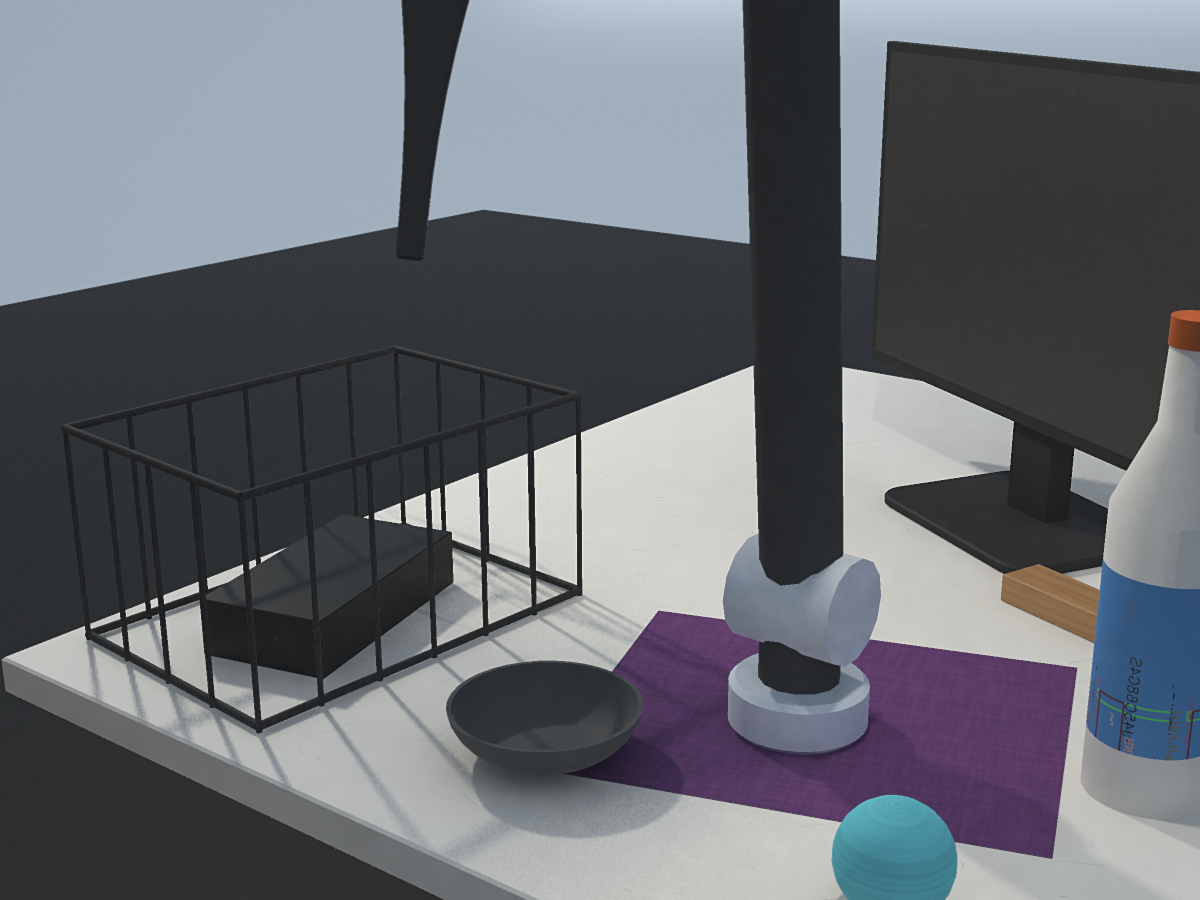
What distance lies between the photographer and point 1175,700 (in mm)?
917

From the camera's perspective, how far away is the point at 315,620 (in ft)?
3.490

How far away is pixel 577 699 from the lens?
106.2cm

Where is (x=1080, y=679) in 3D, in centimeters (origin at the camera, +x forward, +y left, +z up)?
(112.0, -34.4, -16.4)

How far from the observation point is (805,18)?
33.92 inches

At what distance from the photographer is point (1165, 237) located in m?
1.193

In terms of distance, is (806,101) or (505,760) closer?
(806,101)

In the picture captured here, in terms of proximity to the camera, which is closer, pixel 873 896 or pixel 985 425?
pixel 873 896

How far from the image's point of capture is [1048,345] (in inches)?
52.74

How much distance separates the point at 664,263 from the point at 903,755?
510.7 centimetres

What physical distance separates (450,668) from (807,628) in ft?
0.943

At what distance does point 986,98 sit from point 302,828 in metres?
0.857

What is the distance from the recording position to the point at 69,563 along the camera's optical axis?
314.2 centimetres

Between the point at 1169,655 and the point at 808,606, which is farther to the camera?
the point at 808,606

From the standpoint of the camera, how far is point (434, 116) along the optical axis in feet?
2.005

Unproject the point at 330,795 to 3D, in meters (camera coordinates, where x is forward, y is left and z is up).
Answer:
(0.971, 0.167, -0.214)

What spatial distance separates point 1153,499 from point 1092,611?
0.985ft
